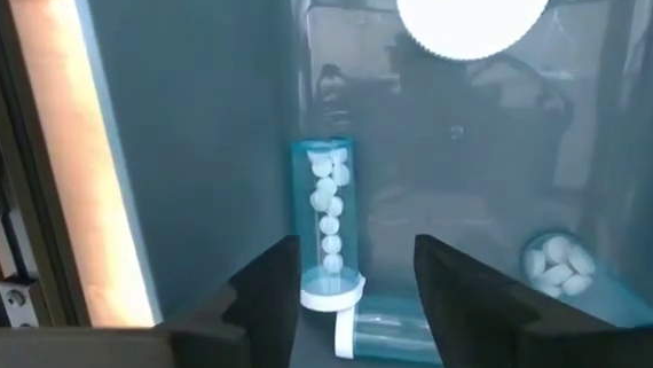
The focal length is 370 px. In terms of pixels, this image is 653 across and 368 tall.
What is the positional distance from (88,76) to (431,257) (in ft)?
0.530

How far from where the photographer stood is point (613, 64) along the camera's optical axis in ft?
0.384

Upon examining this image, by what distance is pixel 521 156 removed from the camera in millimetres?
131

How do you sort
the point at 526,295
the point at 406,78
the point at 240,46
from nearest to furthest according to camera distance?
the point at 526,295
the point at 240,46
the point at 406,78

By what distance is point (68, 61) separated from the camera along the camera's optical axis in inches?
6.33

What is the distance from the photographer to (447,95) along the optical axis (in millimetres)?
131

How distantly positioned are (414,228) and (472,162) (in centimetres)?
3.4

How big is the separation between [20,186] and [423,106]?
0.584 ft

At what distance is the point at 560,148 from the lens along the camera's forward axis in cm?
12.8

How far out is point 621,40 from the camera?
0.377 feet

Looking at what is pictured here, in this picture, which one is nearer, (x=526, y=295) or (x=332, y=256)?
(x=526, y=295)

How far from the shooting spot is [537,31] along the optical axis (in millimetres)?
119

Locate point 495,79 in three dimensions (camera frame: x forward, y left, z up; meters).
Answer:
(0.126, -0.057, 0.035)

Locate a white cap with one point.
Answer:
(474, 12)

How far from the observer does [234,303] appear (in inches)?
2.58

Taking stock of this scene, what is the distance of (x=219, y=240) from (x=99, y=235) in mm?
123

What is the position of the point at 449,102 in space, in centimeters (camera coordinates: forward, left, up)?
(13.1, -4.3, 2.9)

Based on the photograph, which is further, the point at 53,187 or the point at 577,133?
the point at 53,187
